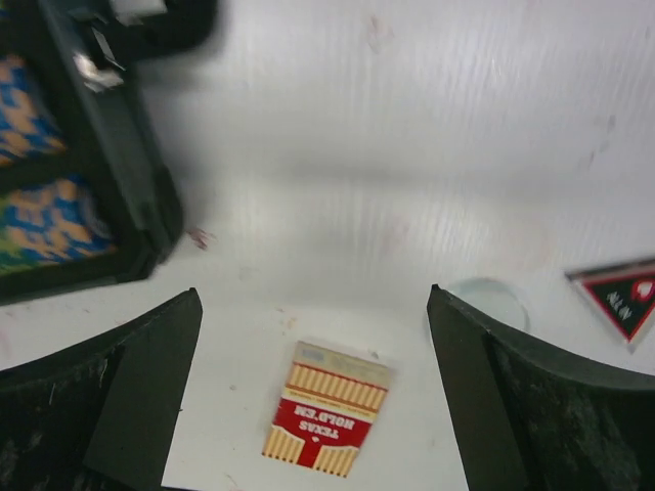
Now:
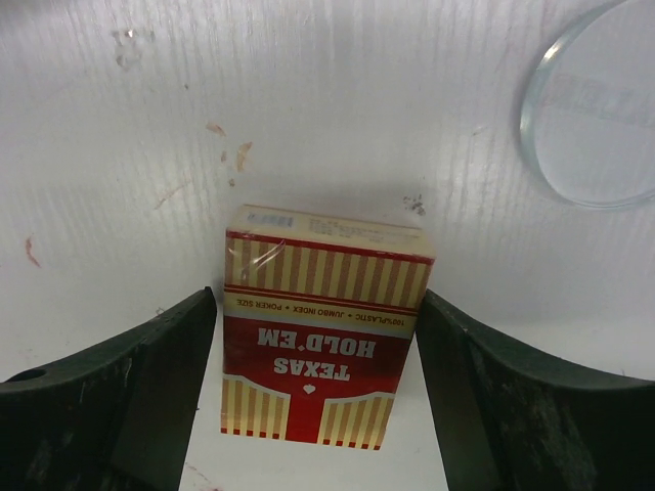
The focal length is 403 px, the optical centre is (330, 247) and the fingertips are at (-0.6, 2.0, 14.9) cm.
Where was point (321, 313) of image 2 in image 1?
[329, 404]
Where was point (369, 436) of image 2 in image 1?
[342, 468]
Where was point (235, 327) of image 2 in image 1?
[285, 403]
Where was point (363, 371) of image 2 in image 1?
[345, 435]
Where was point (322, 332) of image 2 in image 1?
[328, 413]
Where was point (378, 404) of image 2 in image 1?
[349, 452]
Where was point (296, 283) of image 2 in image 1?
[321, 388]
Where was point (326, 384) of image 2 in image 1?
[325, 438]
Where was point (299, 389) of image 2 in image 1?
[310, 438]
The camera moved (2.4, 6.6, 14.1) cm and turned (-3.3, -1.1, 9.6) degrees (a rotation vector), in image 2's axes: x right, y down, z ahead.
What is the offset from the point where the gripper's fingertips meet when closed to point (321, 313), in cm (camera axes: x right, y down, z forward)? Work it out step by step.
In image 1: (329, 404)
Lens distortion: small
Without the rotation = (329, 404) rotated by (3.3, 1.1, -9.6) degrees = (360, 375)
Shift in y = 375 - 313 = 62 px
Pixels from centre = 375 - 247 = 128 px
Depth = (focal length × move down - pixels from centre × move ahead) / shift = (403 × 6.6 - 128 × 14.1) / 62 = (2659.8 - 1804.8) / 62 = 855 / 62 = 13.8 cm
Right of the camera = (x - centre x) × depth / focal length = (321 - 330) × 13.8 / 403 = -0.3 cm
Down from the camera = (y - centre y) × depth / focal length = (313 - 247) × 13.8 / 403 = 2.3 cm
From the fingertips = (right, down, depth) - fingertips = (-0.3, 2.3, 13.8) - (-0.6, 2.0, 14.9) = (0.3, 0.3, -1.1) cm
Would closing now pinch that exact spot? yes
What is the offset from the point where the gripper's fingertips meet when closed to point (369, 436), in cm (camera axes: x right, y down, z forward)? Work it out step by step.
In image 1: (342, 468)
Lens distortion: small
Without the rotation = (342, 468) rotated by (3.3, 1.1, -9.6) degrees = (383, 434)
Shift in x = 383 - 369 = 14 px
Pixels from centre = 383 - 330 = 53 px
Depth = (focal length × move right - pixels from centre × move ahead) / shift = (403 × 2.4 - 53 × 14.1) / 14 = (967.2 - 747.3) / 14 = 219.9 / 14 = 15.7 cm
Right of the camera = (x - centre x) × depth / focal length = (369 - 330) × 15.7 / 403 = 1.5 cm
Down from the camera = (y - centre y) × depth / focal length = (436 - 247) × 15.7 / 403 = 7.4 cm
From the fingertips = (right, down, depth) - fingertips = (1.5, 7.4, 15.7) - (-0.6, 2.0, 14.9) = (2.1, 5.4, 0.8) cm
Would closing now pinch that exact spot? no
